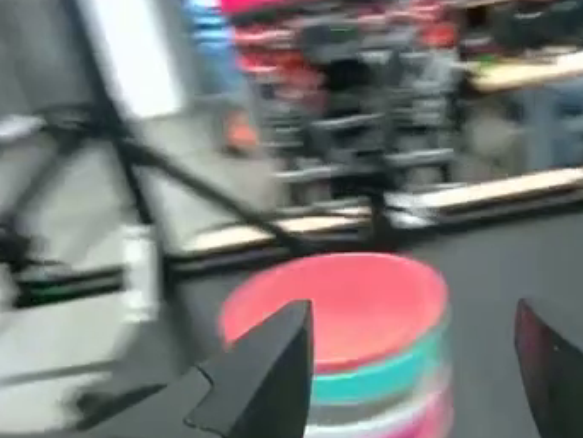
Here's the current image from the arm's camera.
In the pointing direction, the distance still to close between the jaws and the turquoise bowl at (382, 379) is 0.196 m.
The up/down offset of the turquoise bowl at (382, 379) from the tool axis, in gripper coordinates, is 0.158 m down.
